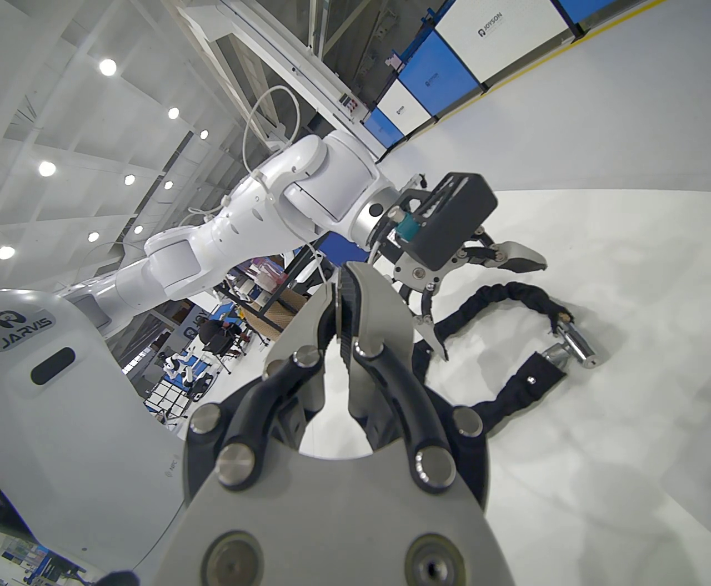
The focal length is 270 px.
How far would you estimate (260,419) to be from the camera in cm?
6.6

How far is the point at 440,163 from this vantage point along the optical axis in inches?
126.43

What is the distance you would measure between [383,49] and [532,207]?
6.50m

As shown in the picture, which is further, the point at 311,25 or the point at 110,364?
the point at 311,25

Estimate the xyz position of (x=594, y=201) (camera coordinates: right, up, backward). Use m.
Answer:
(0.349, 0.113, -0.339)

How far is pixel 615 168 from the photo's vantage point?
3.803 feet

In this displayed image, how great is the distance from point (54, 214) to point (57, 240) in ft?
1.89

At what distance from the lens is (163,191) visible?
584.2 cm

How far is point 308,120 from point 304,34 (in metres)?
1.73

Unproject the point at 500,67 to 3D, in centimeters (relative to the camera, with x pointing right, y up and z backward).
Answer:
(201.2, 274.7, -312.9)

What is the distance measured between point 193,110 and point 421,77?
14.058 feet

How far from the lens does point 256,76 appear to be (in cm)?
537.0

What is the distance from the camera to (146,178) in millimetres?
5111

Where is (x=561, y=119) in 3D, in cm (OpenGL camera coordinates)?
(157.9, 117.7, -175.6)

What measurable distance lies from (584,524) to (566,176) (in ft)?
6.01

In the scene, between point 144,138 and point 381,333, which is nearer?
point 381,333

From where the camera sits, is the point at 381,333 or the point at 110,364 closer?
the point at 381,333

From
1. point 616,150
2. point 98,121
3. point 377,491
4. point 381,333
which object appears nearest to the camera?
point 377,491

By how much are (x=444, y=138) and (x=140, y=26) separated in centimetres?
427.2

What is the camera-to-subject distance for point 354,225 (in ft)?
0.95

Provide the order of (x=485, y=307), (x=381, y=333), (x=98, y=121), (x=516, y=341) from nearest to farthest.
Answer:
(x=381, y=333) < (x=516, y=341) < (x=485, y=307) < (x=98, y=121)

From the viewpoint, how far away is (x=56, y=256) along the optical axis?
4.26m

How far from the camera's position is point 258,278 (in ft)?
4.54
